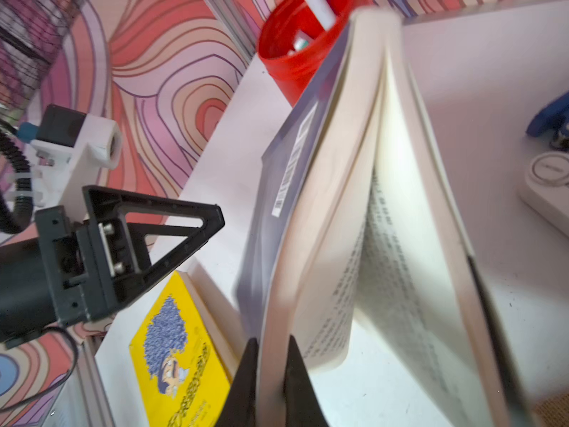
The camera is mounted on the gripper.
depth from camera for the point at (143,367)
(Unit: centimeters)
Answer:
34.2
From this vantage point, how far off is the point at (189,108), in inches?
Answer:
20.9
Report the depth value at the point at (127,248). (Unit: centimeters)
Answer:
13.6
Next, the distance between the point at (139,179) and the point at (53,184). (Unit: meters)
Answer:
0.369
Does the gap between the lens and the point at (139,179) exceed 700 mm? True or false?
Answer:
false
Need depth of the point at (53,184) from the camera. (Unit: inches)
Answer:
6.4
